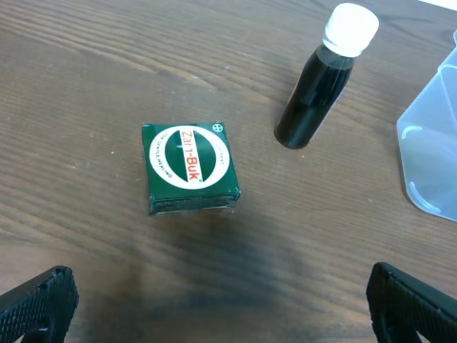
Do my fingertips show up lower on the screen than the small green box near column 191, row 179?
yes
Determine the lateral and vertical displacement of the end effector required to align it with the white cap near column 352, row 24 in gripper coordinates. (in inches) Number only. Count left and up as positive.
[-3.5, 2.8]
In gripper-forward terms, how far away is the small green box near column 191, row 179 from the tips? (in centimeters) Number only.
11.2
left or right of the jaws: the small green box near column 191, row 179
left
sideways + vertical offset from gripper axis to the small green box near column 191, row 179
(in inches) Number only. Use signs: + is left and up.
[0.6, -0.9]
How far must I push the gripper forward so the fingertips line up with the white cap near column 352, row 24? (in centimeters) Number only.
14.5
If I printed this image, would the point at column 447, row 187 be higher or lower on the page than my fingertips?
higher
